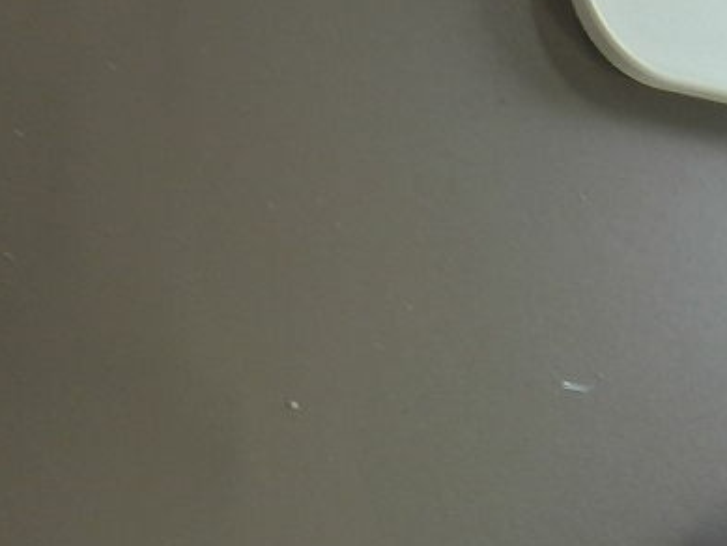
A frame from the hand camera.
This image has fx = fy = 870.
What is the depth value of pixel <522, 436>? 252 mm
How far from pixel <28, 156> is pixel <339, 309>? 88 mm
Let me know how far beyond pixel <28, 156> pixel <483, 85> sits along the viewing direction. 48 mm
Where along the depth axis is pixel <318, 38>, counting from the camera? 246 mm
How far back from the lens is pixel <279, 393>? 228 mm
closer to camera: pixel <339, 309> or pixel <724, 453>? pixel <339, 309>
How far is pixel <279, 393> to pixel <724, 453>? 148 mm
